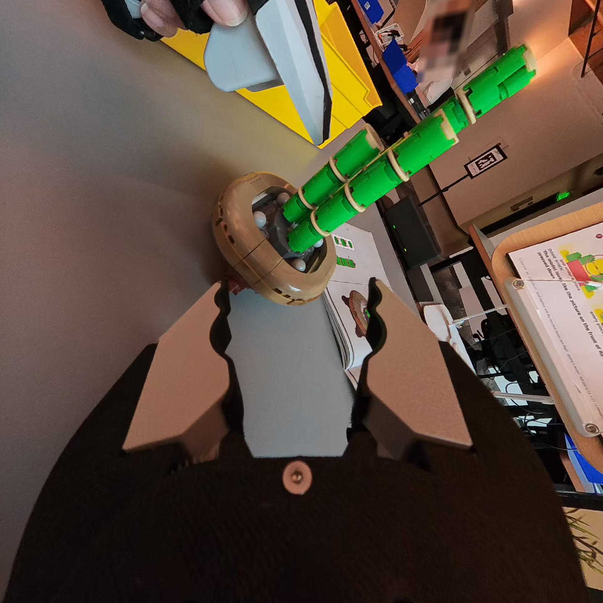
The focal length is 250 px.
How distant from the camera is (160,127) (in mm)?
199

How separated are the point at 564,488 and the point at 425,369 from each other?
1.903 meters

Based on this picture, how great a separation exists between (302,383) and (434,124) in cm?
18.0

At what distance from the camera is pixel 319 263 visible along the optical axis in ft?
0.624

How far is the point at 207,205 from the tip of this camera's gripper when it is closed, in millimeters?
110

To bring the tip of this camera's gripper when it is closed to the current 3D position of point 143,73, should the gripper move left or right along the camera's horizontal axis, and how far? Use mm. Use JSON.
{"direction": "left", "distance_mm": 128}

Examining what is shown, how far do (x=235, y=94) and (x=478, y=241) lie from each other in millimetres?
1523

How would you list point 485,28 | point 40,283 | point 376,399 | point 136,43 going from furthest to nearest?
point 485,28 > point 136,43 > point 40,283 > point 376,399

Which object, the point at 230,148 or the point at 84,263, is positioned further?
the point at 230,148

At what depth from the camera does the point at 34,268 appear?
0.117 meters

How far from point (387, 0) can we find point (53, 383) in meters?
4.590

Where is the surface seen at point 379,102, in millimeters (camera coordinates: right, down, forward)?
(106, -272, 345)

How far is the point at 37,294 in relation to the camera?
11.5 cm

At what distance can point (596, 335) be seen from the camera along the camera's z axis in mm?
324

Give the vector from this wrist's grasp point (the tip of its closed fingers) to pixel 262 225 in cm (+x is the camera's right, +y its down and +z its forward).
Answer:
(-2.4, -3.6, 1.1)

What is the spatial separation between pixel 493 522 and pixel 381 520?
2.2 centimetres

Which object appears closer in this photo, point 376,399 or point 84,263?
point 376,399

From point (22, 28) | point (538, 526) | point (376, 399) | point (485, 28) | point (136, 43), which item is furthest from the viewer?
point (485, 28)

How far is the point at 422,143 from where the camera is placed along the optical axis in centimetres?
11.1

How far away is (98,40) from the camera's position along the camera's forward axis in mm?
188

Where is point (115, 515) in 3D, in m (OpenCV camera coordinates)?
(-0.036, 0.041, 0.048)

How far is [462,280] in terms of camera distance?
4158mm

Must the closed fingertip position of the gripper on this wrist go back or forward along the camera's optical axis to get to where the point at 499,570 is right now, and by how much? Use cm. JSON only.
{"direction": "back", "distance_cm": 11.4}

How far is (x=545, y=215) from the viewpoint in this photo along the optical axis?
340.9 centimetres

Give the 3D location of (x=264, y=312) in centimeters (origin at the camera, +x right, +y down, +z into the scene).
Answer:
(-3.0, 0.9, 20.4)

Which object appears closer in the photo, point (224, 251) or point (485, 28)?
point (224, 251)

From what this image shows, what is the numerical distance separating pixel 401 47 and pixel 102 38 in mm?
2578
